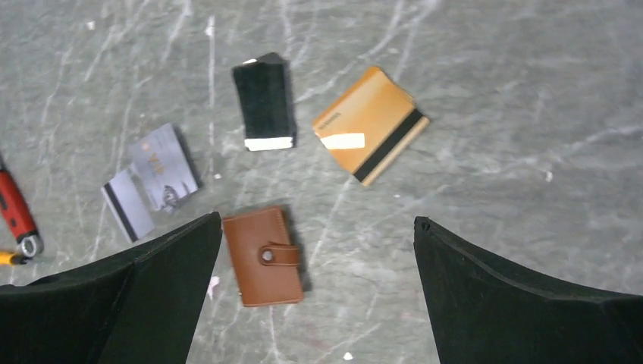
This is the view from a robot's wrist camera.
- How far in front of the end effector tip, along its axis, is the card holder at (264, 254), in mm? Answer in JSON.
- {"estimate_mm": 83}
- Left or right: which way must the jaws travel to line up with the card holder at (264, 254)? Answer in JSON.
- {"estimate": "left"}
